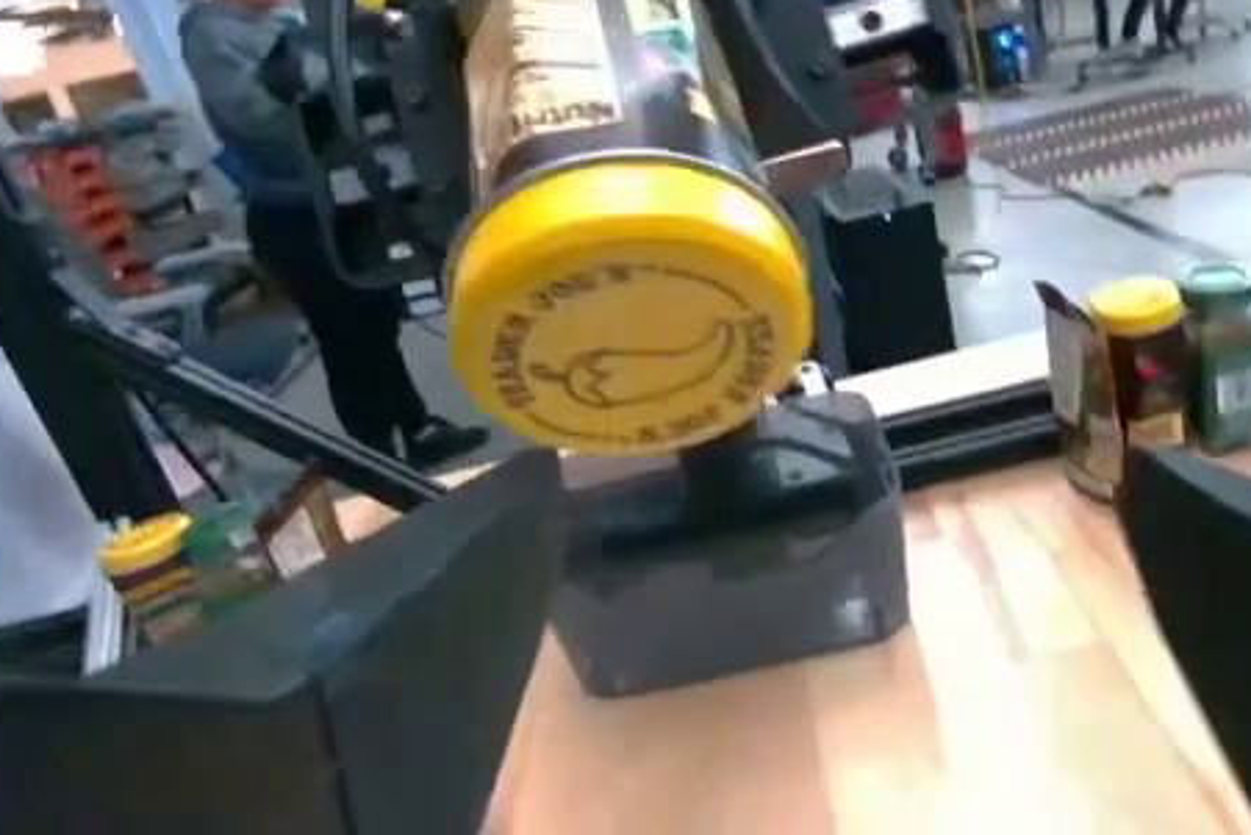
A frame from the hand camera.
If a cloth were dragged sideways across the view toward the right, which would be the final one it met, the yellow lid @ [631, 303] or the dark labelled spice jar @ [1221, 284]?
the dark labelled spice jar

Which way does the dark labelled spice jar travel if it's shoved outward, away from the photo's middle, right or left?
right

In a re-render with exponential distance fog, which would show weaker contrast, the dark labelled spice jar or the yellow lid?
the dark labelled spice jar

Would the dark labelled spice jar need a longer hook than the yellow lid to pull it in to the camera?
yes

